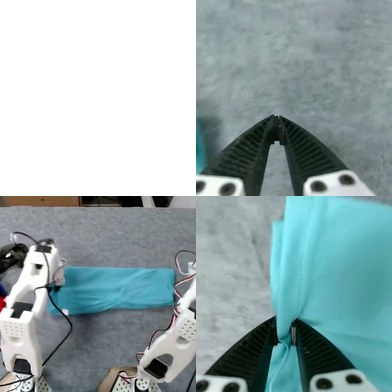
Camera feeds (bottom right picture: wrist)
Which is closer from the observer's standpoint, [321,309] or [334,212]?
[334,212]

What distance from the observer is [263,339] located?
0.347 feet

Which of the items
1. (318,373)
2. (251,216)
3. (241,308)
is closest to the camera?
(318,373)

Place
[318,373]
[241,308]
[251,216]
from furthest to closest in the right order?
[241,308], [251,216], [318,373]

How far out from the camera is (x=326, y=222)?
0.336ft

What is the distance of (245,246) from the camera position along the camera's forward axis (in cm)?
11.5

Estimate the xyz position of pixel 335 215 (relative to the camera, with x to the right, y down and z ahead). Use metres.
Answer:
(0.023, -0.042, 0.101)

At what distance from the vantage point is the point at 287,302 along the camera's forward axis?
0.125m

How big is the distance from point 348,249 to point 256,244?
5.5cm

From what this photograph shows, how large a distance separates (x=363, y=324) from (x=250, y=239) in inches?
3.80

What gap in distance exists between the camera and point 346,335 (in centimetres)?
14.0

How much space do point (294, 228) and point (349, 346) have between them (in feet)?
0.320

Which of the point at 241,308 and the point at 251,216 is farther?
the point at 241,308

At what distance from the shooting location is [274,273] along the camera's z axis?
0.120 meters

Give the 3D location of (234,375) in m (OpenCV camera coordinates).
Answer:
(-0.025, 0.035, 0.080)

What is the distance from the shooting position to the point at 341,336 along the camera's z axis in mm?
141

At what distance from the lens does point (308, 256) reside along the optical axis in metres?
0.112

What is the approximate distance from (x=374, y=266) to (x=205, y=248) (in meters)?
0.104

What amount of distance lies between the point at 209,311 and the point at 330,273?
3.67 inches

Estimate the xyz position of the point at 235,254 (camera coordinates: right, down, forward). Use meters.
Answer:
(-0.037, -0.025, 0.117)

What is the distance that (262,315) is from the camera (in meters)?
0.142

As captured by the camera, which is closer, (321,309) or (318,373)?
(318,373)

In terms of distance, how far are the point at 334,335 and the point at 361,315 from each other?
2.5cm
